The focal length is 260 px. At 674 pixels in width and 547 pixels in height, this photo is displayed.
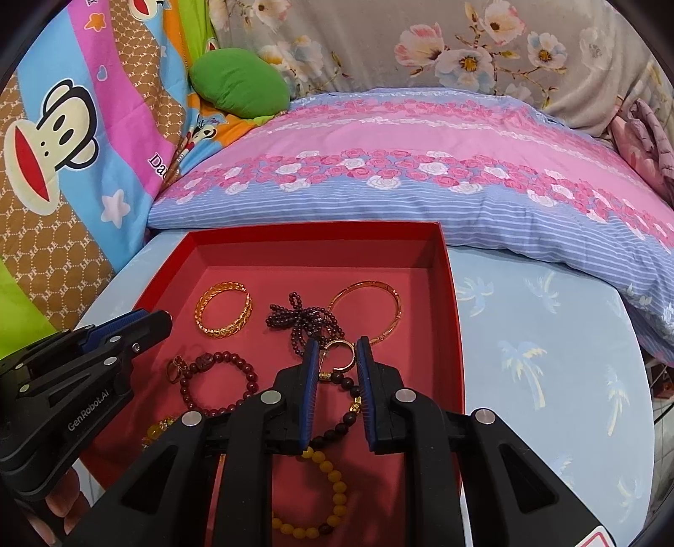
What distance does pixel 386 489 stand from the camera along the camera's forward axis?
10.9 centimetres

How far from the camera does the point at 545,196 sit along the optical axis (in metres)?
0.23

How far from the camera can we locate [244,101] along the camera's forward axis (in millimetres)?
576

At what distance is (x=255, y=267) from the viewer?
0.822 ft

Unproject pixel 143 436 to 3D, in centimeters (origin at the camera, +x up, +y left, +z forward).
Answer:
(-12.2, 15.5, 13.7)

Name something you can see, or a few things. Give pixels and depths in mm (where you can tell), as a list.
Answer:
- gold ring (337, 351)
- red open box (453, 321): 130 mm
- thin gold bangle (386, 303)
- yellow bead bracelet (341, 487)
- red-brown bead bracelet (219, 383)
- pale blue palm-print sheet (548, 358): 139 mm

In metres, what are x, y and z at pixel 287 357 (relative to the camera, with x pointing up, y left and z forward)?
(-0.053, 0.036, 0.179)

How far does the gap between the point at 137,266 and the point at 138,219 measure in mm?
94

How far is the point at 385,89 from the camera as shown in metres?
0.73

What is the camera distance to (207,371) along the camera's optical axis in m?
0.18

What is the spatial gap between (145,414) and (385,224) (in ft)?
0.83

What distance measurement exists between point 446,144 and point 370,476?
432 millimetres

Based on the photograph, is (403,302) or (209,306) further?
(209,306)

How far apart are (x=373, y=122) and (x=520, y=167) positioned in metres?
0.32

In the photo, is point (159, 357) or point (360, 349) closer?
point (360, 349)

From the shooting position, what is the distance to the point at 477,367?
0.15m

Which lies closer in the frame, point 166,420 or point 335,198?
point 166,420

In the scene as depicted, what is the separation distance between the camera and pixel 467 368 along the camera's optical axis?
152mm
